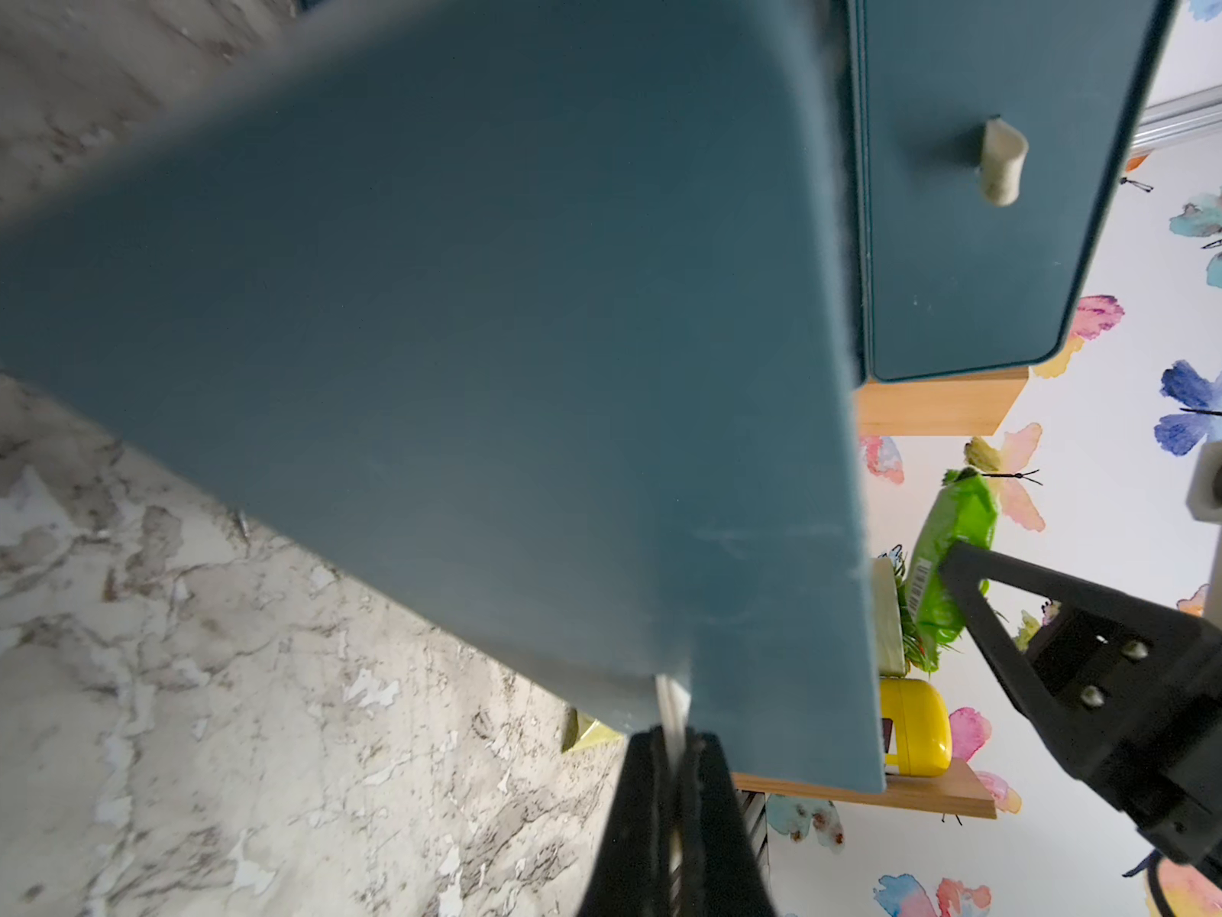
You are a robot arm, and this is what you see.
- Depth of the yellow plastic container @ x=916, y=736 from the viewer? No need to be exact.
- The camera is 42 centimeters from the yellow plastic container @ x=916, y=736.
